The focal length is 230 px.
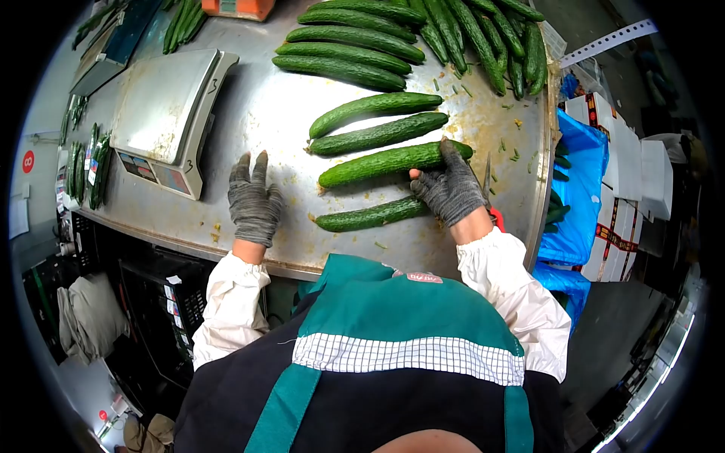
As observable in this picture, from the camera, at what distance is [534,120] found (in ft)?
1.23

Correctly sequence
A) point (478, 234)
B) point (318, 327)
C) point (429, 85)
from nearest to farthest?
point (318, 327)
point (478, 234)
point (429, 85)

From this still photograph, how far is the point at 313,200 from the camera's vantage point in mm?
416

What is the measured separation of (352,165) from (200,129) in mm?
297

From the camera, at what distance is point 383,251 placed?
433mm

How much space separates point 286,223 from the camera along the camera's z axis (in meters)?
0.42

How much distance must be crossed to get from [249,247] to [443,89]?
44.1cm

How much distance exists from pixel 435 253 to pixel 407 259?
5.5 centimetres

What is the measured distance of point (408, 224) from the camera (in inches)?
16.73

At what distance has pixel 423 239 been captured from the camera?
429mm

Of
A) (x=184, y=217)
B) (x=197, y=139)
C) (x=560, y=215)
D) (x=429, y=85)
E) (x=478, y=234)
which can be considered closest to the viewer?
(x=478, y=234)

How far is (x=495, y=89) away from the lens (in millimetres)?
362

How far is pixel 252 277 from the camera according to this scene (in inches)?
11.56

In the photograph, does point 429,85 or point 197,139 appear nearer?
point 197,139

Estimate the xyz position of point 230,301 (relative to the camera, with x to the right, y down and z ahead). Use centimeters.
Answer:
(-19.1, 10.7, 28.7)

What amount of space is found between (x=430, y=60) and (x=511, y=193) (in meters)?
0.32

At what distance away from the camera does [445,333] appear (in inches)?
7.14

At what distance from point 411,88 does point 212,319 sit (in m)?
0.51

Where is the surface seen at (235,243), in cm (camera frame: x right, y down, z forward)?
(-18.6, 2.3, 30.4)

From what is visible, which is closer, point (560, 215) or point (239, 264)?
point (239, 264)

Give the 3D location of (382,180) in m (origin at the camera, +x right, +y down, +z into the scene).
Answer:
(0.036, -0.085, 0.407)

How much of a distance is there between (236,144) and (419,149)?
35.0 centimetres
